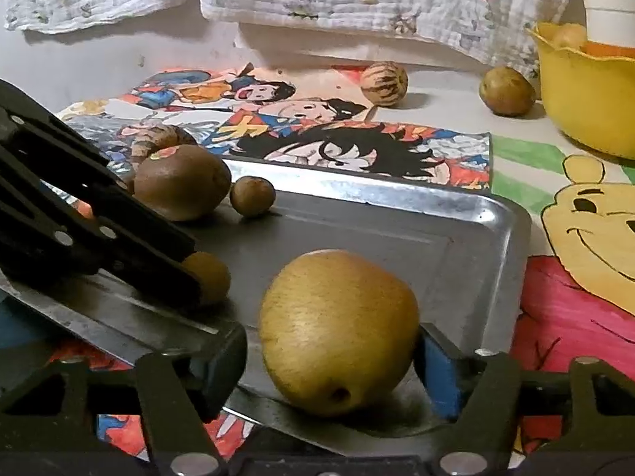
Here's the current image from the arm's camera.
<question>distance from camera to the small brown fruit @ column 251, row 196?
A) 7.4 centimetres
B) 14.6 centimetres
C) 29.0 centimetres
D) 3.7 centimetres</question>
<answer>C)</answer>
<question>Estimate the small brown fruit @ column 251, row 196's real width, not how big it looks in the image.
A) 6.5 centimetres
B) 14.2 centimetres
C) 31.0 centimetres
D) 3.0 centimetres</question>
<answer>D)</answer>
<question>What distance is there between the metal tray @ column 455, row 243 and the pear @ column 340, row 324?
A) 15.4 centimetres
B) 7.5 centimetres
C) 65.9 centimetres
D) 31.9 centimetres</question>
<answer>A)</answer>
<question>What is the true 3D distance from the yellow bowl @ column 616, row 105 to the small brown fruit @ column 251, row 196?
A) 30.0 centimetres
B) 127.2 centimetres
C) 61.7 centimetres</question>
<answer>A)</answer>
